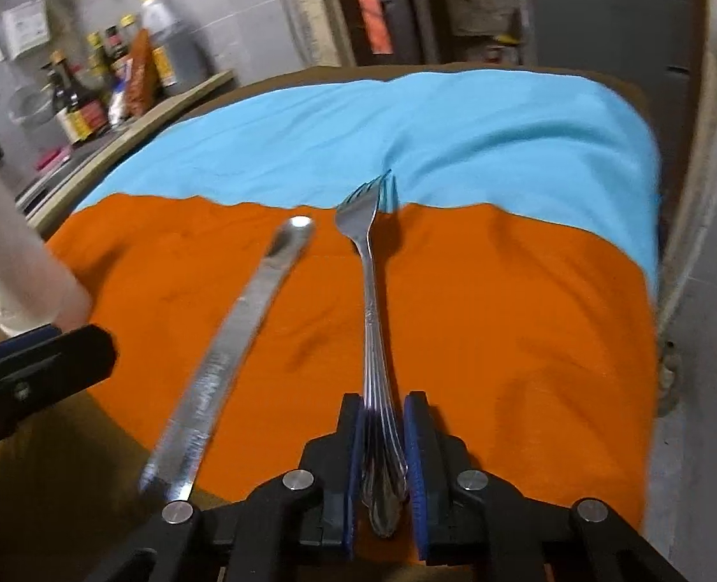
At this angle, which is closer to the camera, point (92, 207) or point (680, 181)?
point (92, 207)

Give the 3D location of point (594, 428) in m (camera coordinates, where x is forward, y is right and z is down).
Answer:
(0.105, 0.076, 0.044)

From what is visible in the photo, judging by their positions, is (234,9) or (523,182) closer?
(523,182)

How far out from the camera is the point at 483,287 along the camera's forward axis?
0.152 metres

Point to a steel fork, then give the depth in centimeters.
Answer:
(373, 286), 16.2 centimeters

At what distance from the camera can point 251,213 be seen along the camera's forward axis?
0.775 ft

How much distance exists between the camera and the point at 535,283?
0.146 metres

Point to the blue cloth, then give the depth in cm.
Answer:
[447, 133], 22.2 cm

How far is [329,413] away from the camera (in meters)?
0.132

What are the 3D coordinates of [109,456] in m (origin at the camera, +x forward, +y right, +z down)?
(0.132, -0.108, 0.069)

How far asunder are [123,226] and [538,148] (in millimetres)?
302

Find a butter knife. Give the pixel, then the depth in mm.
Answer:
(230, 349), 159 mm

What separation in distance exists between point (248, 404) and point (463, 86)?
241 millimetres

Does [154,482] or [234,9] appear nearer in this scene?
[154,482]

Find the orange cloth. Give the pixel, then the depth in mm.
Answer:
(510, 337), 134 mm

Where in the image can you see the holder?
(0,254)

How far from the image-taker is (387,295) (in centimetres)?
16.3

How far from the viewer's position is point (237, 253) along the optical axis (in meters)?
0.210

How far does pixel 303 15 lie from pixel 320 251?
2.103 feet

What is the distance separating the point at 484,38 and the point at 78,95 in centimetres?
164.6

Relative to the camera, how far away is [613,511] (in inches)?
2.35

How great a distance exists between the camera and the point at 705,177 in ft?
1.586
